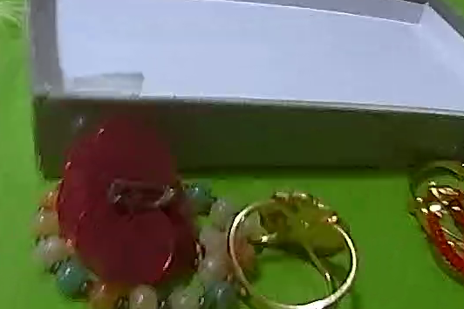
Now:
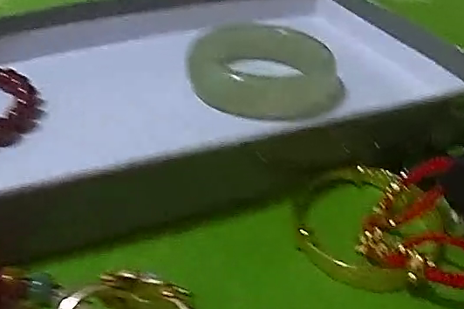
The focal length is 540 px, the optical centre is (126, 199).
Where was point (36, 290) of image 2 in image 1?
[195, 196]
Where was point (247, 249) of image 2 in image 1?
[366, 205]
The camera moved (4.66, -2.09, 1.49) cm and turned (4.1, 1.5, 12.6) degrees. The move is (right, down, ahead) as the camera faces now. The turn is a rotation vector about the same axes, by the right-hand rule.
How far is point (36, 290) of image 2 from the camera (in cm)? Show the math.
Same point in image 1: (195, 196)
Lens distortion: small
Without the rotation = (195, 196) rotated by (-4.1, -1.5, -12.6) degrees = (183, 221)
Disparity in x = 183 - 36 = 147 px
Pixels from centre = 183 - 126 = 57 px
Depth = (focal length * move right - pixels from centre * move ahead) / disparity = (540 * 4.66 - 57 * 1.49) / 147 = (2516.4 - 84.93) / 147 = 2431.47 / 147 = 16.5 cm
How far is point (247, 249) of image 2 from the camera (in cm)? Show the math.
Same point in image 1: (366, 205)
Lens distortion: too large to triangulate
Depth ~ 18.4 cm
